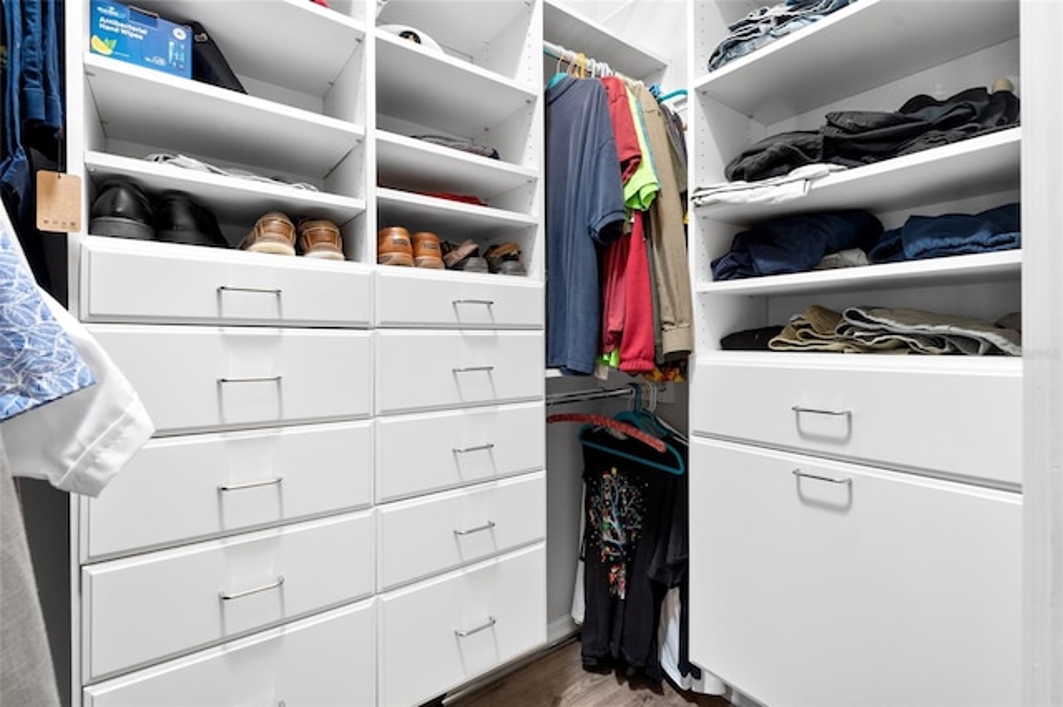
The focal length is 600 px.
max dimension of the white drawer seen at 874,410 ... 60.3 cm.
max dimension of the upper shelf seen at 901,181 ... 62.2 cm.
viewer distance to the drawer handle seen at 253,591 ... 102.5 cm.
